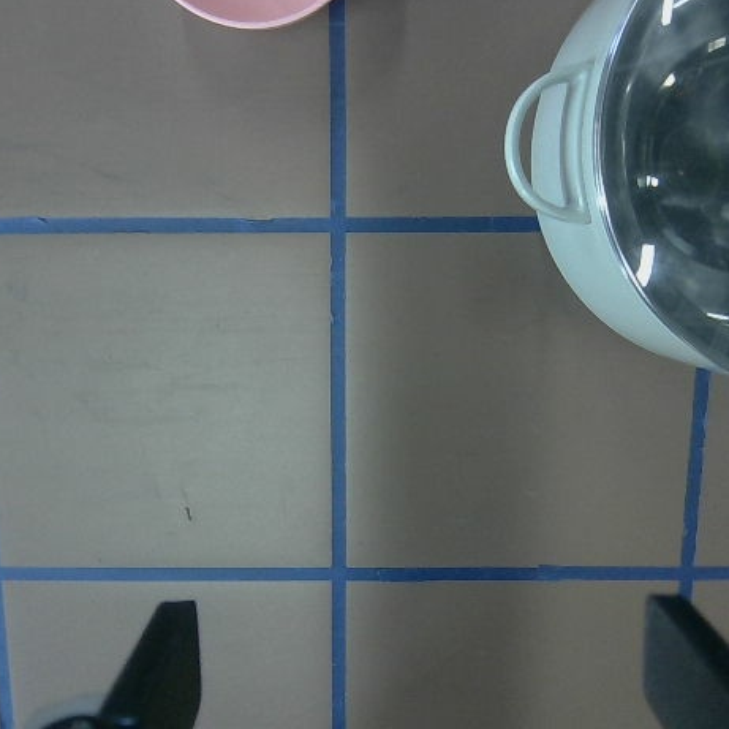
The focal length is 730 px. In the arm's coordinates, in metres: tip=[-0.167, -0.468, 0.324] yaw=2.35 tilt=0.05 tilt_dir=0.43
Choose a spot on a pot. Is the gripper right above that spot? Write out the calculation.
Pot: pixel (696, 124)
Spot straight below the gripper: (385, 365)
Offset right in the picture ≈ 0.176 m
Offset up in the picture ≈ 0.144 m
Picture right, in the arm's axes = (cos(yaw), sin(yaw)) = (cos(2.35), sin(2.35)) = (-0.703, 0.711)
Picture up, in the arm's axes = (-sin(yaw), cos(yaw)) = (-0.711, -0.703)
Move = offset right × picture right + offset up × picture up = 0.176 × (-0.703, 0.711) + 0.144 × (-0.711, -0.703) = (-0.226, 0.024) m
Target = tip + move = (-0.167, -0.468) + (-0.226, 0.024) = (-0.393, -0.444) m
Distance to move = √((-0.226)² + 0.024²) = 0.227 m
Lined up (within 0.02 m)? 0.227 ≥ 0.02, so no
